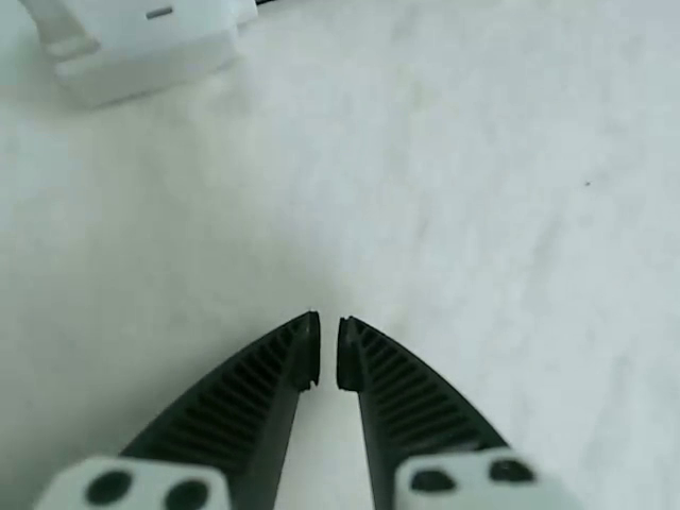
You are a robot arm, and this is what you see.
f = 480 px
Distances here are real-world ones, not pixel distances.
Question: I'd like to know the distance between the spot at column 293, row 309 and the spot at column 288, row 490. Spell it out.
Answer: fifty-four millimetres

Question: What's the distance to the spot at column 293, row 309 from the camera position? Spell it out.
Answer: one hundred fifty-two millimetres

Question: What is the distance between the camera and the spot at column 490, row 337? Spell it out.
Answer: one hundred fifty-five millimetres

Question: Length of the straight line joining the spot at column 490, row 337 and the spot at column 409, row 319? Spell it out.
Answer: twenty-seven millimetres

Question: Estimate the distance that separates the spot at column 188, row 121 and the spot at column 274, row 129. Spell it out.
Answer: twenty-seven millimetres

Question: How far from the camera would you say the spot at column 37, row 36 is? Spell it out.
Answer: one hundred fifty-four millimetres

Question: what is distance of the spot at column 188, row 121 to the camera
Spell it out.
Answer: one hundred fifty-four millimetres

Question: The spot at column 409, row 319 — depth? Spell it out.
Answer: one hundred fifty-four millimetres

